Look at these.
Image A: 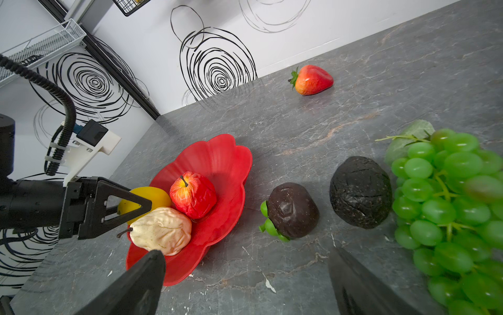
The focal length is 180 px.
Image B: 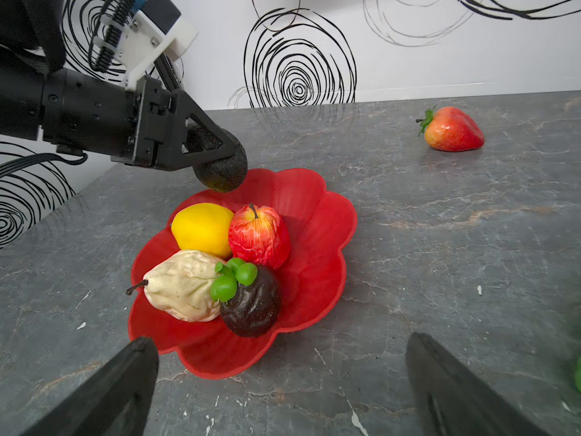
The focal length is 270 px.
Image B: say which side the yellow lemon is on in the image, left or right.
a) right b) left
b
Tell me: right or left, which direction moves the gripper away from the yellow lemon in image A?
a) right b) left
a
